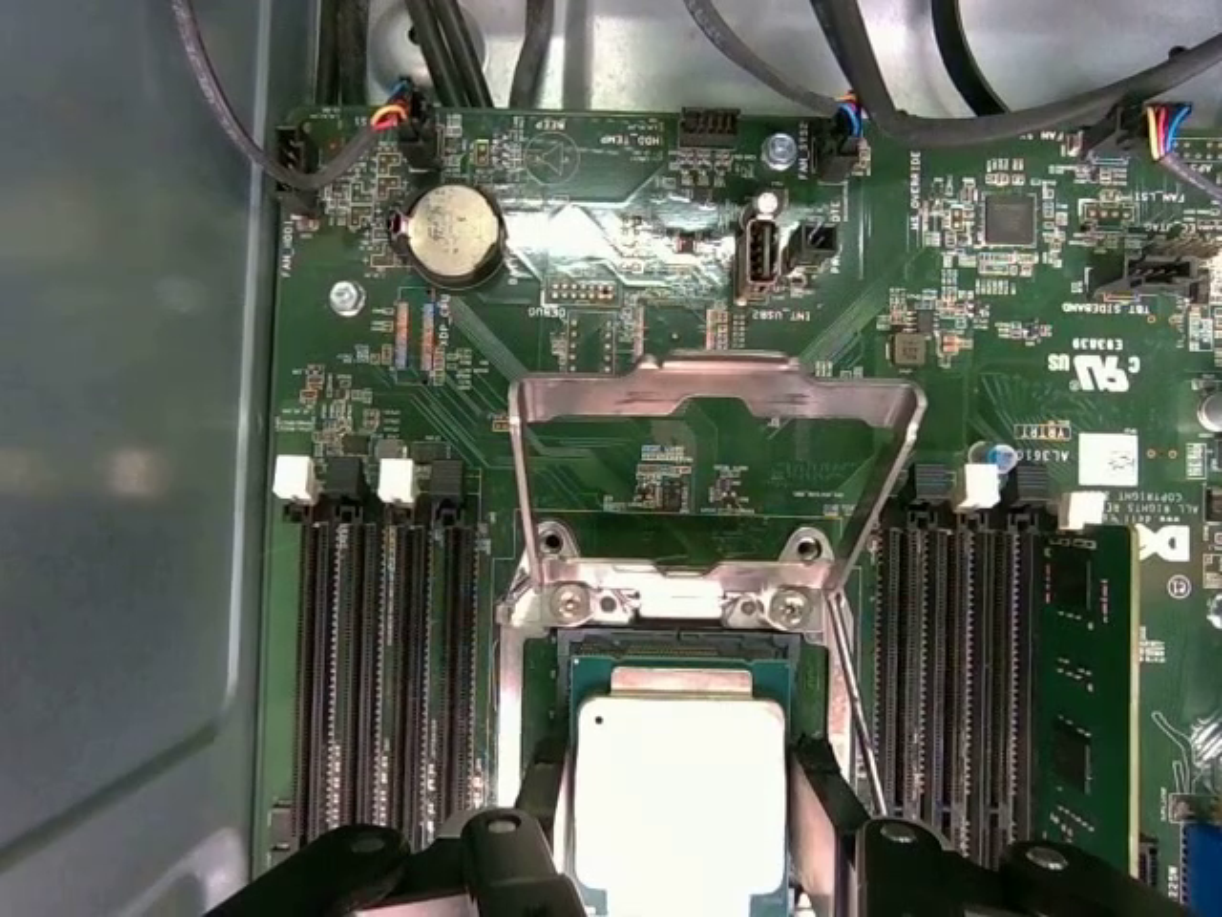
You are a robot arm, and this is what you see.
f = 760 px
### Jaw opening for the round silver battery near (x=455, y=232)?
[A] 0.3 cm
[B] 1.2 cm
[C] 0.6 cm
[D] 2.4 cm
[D]

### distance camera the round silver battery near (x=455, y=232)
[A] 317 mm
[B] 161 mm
[B]

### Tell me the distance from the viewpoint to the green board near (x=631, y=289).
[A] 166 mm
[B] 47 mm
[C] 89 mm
[A]

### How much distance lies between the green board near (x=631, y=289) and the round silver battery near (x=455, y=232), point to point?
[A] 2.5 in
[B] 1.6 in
[B]

